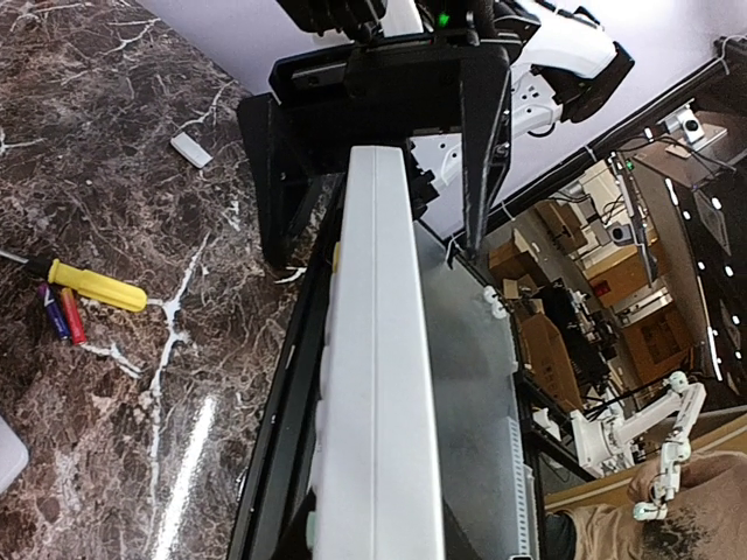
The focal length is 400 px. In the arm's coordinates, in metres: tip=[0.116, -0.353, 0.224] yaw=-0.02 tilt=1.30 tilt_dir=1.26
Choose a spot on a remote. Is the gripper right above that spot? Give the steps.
Remote: at (379, 351)
Going straight down, the gripper lands at: (141, 523)
Error right in the picture ≈ -0.029 m, after correcting for the viewing angle (in raw pixels, the point is right of the landing spot)
Error up in the picture ≈ 0.015 m
Picture right, in the arm's axes = (cos(yaw), sin(yaw)) = (cos(-0.02), sin(-0.02)) = (1.000, -0.020)
Picture up, in the arm's axes = (-sin(yaw), cos(yaw)) = (0.020, 1.000)
Move = error right * picture right + error up * picture up = -0.029 * (1.000, -0.020) + 0.015 * (0.020, 1.000) = (-0.029, 0.016) m
Target = tip + move = (0.116, -0.353) + (-0.029, 0.016) = (0.087, -0.337) m
Length of the move = sqrt((-0.029)^2 + 0.016^2) = 0.033 m
Lined up (within 0.02 m)? 0.033 >= 0.02, so no
